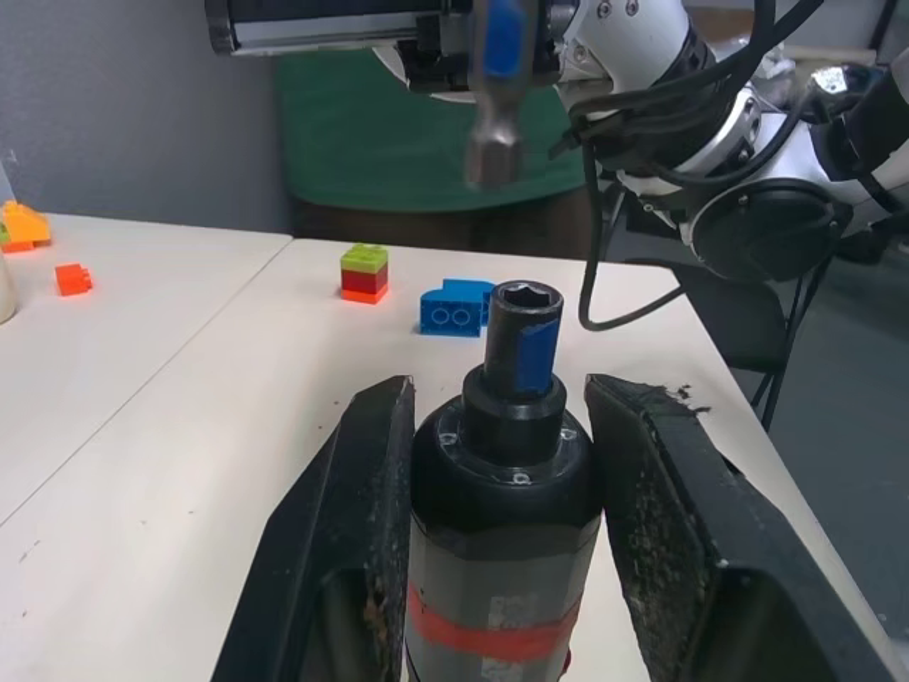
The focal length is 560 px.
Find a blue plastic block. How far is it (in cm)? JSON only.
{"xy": [449, 311], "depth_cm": 42.2}
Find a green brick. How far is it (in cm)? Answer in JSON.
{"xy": [364, 259], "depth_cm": 46.6}
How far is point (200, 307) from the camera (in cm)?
46.2
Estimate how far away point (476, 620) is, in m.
0.088
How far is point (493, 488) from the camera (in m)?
0.078
